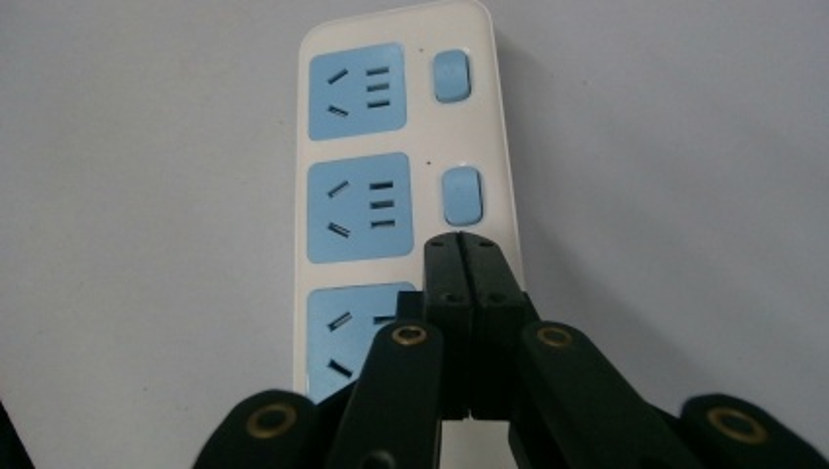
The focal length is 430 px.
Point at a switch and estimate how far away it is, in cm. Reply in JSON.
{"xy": [462, 178], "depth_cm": 13.0}
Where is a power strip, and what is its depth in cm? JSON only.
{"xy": [403, 180], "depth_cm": 13.4}
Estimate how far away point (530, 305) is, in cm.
8.1
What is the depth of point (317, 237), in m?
0.135
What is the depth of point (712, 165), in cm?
14.6
